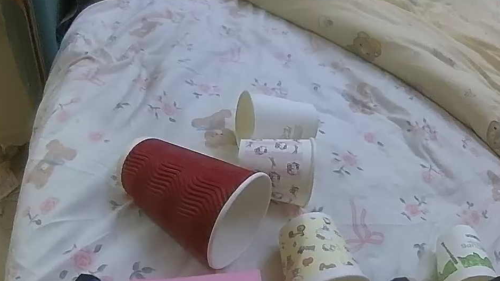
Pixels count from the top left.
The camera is 25 cm above the bed.
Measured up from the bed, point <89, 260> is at 0 cm.
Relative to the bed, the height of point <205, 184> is 6 cm.
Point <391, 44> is 7 cm above the bed.
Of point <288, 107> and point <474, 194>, point <474, 194> is lower.
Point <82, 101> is 0 cm above the bed.
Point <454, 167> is 2 cm above the bed.
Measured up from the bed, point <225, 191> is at 7 cm.
